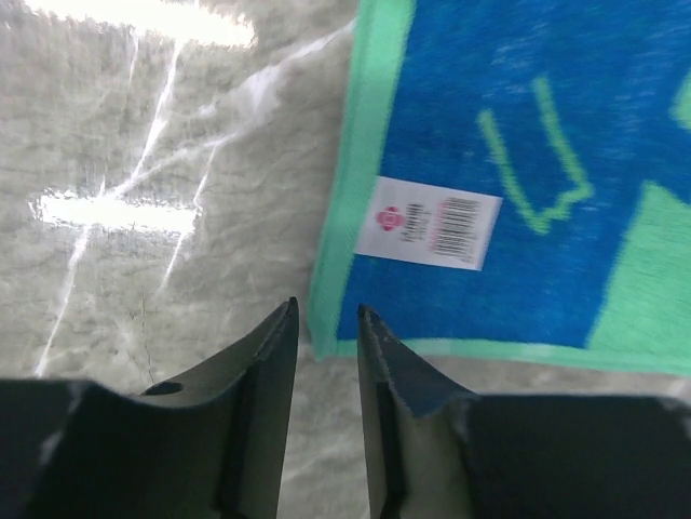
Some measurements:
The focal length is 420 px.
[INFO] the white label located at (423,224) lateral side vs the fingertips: right
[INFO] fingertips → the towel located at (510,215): 0.080 metres
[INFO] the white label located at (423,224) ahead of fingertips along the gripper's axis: 0.032 metres
